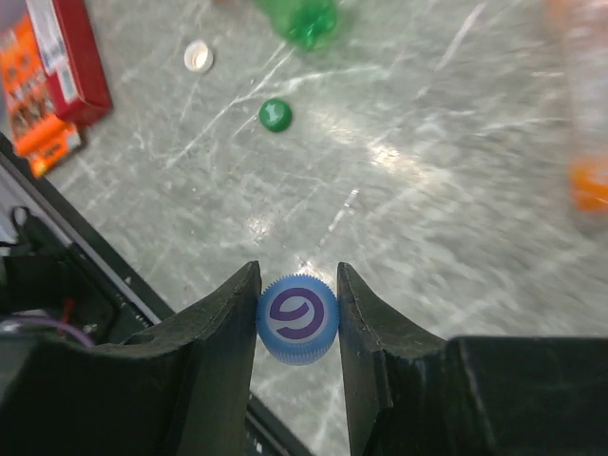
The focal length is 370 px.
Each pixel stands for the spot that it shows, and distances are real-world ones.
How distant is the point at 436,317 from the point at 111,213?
0.374 metres

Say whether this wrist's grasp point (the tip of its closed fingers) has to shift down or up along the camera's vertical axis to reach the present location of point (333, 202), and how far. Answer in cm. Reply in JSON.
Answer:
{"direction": "up", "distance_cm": 3.9}

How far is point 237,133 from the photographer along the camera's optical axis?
0.378m

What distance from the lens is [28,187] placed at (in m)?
0.496

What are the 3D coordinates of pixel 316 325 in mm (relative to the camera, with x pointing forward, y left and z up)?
(128, -2, -34)

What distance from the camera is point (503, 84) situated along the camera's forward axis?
0.289 metres

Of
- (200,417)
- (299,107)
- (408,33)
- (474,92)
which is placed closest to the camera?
(200,417)

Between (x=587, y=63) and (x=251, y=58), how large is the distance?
0.935 ft

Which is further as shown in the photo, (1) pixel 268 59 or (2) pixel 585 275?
(1) pixel 268 59

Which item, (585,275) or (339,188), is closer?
(585,275)

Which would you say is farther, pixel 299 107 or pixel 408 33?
pixel 299 107

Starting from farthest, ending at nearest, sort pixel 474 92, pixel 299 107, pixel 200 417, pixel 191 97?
pixel 191 97 > pixel 299 107 > pixel 474 92 > pixel 200 417

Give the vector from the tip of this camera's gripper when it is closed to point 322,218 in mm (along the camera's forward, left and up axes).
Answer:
(189, -16, 25)

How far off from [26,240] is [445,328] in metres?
0.512

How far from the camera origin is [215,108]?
39.1cm

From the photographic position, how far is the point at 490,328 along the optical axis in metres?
0.282

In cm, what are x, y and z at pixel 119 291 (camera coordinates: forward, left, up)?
(42.4, 21.9, -7.4)

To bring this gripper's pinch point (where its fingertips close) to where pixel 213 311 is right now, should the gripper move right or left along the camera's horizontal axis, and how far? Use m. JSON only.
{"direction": "left", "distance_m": 0.019}

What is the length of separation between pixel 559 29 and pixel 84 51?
0.486m

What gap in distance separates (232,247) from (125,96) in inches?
9.32

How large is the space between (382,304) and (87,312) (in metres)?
0.438

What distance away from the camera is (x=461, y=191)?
29.6 centimetres

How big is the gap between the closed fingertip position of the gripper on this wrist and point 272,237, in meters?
0.209

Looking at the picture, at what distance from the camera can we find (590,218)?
0.263 m

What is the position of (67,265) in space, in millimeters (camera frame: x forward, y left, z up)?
(443, 291, -47)

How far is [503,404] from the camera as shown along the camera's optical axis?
30 mm

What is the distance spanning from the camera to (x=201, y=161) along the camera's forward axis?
39.3 centimetres
